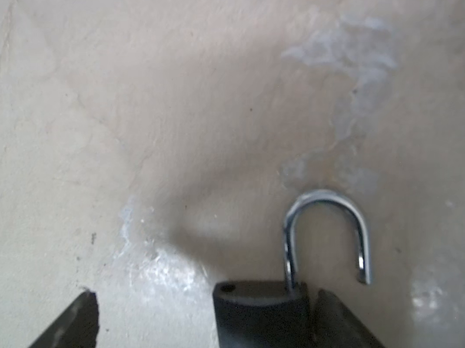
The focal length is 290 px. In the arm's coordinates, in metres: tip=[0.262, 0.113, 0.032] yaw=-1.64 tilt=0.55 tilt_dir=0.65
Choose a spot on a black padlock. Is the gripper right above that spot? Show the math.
Black padlock: at (264, 333)
Where the gripper would land: (211, 300)
Offset right in the image ≈ 0.018 m
Offset up in the image ≈ -0.005 m
Image right, in the arm's axes = (cos(yaw), sin(yaw)) = (cos(-1.64), sin(-1.64)) = (-0.069, -0.998)
Image up, in the arm's axes = (-sin(yaw), cos(yaw)) = (0.998, -0.069)
Move = offset right × image right + offset up × image up = 0.018 × (-0.069, -0.998) + (-0.005) × (0.998, -0.069) = (-0.006, -0.018) m
Target = tip + move = (0.262, 0.113) + (-0.006, -0.018) = (0.256, 0.095) m
Length of the move = √((-0.006)² + (-0.018)²) = 0.019 m
Lined up (within 0.02 m)? 0.019 < 0.02, so yes
